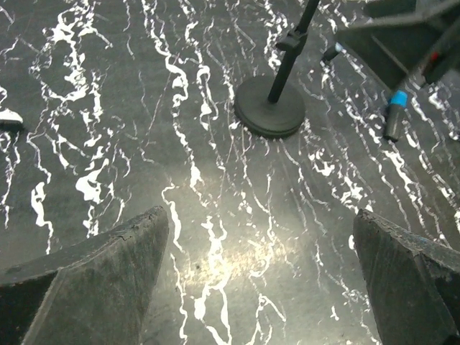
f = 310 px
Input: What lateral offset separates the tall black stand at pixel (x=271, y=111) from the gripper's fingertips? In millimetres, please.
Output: Right by 12 millimetres
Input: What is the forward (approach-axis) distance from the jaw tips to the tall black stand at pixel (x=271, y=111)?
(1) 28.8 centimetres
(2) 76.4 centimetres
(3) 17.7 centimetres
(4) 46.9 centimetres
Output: 1
